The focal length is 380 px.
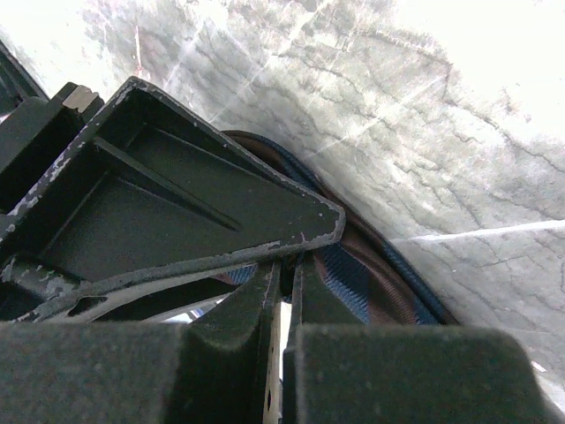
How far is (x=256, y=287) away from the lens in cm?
10.2

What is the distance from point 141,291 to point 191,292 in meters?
0.048

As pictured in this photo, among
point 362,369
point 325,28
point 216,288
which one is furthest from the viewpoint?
point 216,288

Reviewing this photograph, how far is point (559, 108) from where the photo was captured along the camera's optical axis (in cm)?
7.3

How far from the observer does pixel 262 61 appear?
132 millimetres

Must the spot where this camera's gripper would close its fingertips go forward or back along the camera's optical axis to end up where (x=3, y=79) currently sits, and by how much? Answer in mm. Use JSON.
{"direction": "forward", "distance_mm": 291}

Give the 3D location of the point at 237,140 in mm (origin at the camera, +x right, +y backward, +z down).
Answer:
(-18, -157, -29)

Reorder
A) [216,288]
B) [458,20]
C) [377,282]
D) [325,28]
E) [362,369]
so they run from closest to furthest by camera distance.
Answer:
[362,369] < [458,20] < [325,28] < [377,282] < [216,288]

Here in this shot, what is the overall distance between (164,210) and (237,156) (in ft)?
0.094

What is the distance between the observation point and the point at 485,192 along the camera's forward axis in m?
0.095

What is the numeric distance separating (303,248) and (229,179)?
0.109ft

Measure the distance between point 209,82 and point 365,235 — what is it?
9.2 centimetres

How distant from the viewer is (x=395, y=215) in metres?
0.124

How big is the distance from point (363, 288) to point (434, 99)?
0.070m

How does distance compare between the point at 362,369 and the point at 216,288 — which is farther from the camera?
the point at 216,288

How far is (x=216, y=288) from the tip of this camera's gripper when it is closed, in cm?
3.5

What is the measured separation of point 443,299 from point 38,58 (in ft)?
1.302

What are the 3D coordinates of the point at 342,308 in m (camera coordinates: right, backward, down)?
(0.014, -0.087, 0.022)

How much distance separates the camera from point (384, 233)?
13.3 cm

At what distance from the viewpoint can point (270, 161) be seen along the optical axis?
147 mm

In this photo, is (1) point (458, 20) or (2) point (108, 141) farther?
(2) point (108, 141)

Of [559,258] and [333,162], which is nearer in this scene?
[559,258]

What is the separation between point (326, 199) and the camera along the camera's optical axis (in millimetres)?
132

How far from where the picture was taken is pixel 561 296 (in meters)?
0.094

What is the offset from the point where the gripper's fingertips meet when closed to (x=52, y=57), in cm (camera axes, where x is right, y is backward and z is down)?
(-19.1, -17.2, -14.4)

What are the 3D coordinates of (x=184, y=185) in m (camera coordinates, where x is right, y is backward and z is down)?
(-0.031, -0.124, -0.009)

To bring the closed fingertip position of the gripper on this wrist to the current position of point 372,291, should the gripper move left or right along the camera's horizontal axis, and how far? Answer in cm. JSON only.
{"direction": "right", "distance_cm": 2.8}
